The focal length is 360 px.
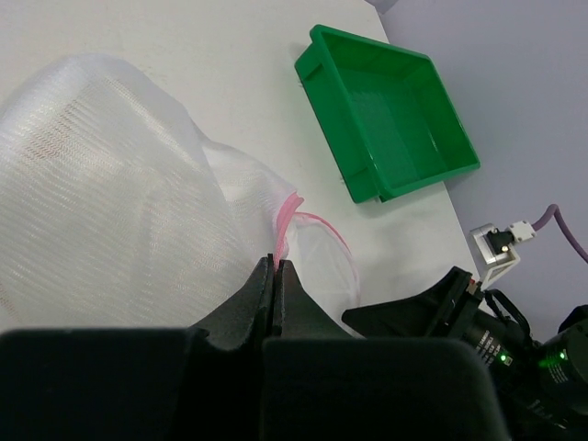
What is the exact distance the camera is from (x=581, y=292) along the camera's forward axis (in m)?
0.606

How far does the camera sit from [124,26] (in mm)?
345

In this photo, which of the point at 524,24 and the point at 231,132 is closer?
the point at 231,132

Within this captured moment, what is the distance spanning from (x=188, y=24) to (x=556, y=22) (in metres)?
0.605

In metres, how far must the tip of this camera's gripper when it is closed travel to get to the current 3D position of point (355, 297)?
0.293

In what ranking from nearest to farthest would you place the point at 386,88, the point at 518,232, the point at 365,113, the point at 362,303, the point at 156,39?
the point at 518,232, the point at 156,39, the point at 362,303, the point at 365,113, the point at 386,88

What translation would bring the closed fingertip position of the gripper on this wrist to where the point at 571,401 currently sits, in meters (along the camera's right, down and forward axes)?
(0.205, 0.110, 0.105)

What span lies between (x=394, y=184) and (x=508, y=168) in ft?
0.871

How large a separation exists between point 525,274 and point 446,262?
0.187 meters

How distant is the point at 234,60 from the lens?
43.1cm

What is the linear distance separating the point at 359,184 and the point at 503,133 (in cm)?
38.5

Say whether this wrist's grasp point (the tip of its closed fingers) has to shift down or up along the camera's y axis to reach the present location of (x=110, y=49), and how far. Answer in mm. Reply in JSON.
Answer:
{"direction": "up", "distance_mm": 177}

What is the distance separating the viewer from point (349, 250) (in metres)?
0.449

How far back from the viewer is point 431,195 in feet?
2.143

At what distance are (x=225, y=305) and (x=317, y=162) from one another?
39.0 centimetres

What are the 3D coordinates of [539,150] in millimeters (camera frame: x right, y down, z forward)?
(438, -129, 631)

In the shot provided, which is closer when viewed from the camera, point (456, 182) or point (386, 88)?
point (386, 88)

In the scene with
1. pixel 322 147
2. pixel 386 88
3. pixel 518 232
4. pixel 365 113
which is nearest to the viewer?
pixel 518 232

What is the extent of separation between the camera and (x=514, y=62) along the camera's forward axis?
64.7 cm

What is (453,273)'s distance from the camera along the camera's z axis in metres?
0.316

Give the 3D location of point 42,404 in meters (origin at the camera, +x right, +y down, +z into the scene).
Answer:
(-0.021, 0.015, 0.030)

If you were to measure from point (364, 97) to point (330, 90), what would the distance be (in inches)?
6.27

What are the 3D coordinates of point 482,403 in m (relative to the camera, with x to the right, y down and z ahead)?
(0.016, 0.015, 0.030)

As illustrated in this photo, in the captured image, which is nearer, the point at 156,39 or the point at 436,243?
the point at 156,39

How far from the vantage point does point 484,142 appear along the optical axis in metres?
0.696

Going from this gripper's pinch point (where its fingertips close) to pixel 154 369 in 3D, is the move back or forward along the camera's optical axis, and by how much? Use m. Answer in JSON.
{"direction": "back", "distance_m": 0.118}

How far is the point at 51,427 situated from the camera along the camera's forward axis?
2.9 cm
